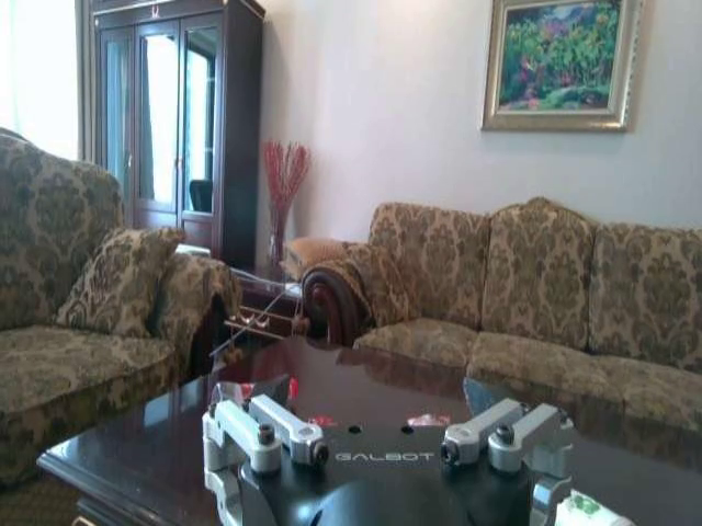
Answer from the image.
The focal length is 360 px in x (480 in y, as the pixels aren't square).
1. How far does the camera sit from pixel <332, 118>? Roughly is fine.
The depth is 277 cm.
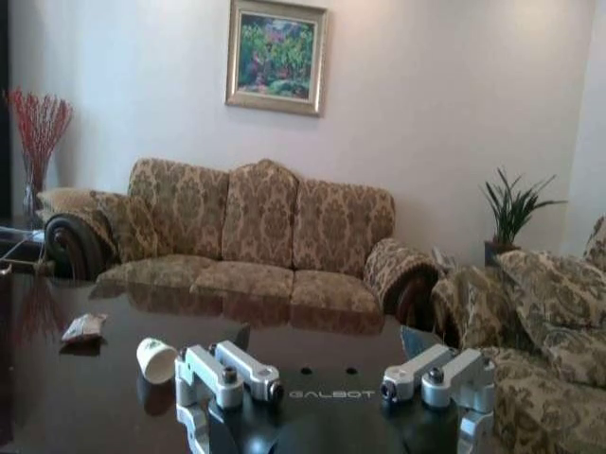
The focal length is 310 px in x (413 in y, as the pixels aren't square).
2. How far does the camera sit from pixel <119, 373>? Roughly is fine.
The depth is 76 cm.
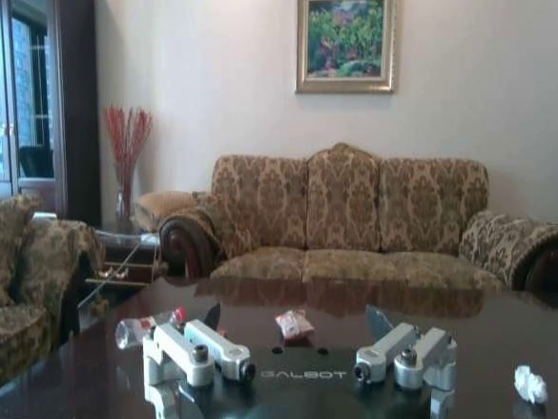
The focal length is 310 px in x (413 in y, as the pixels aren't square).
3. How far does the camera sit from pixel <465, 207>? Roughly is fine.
The depth is 219 cm.
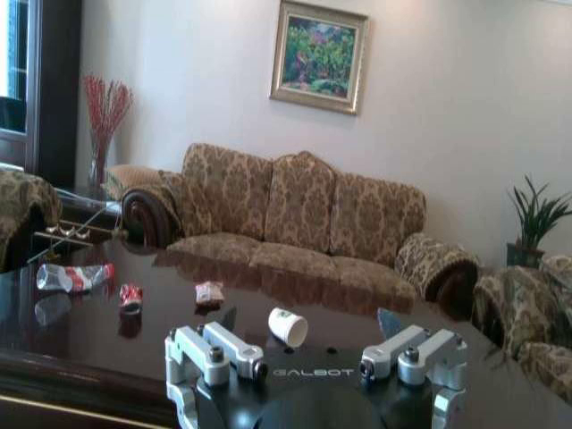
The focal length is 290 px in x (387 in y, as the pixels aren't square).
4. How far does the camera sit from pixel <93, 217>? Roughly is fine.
The depth is 193 cm.
